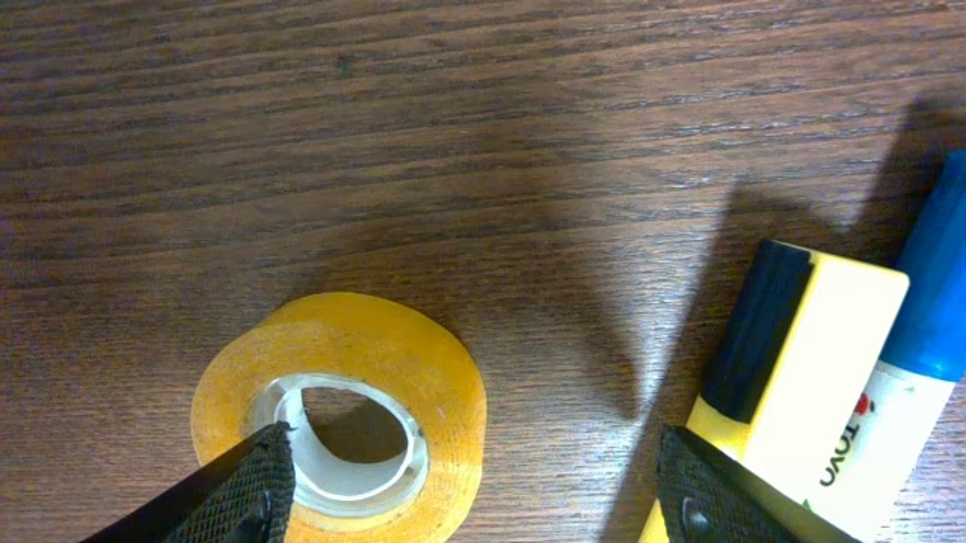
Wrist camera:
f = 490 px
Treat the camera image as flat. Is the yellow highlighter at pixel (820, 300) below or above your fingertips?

The yellow highlighter at pixel (820, 300) appears above the fingertips in the camera image.

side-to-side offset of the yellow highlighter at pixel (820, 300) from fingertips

The side offset from the fingertips to the yellow highlighter at pixel (820, 300) works out to 5.7 centimeters to the right.

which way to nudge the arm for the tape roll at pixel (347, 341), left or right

Aligning the TCP with the tape roll at pixel (347, 341) requires a shift to the left.

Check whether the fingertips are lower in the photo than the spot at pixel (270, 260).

Yes.

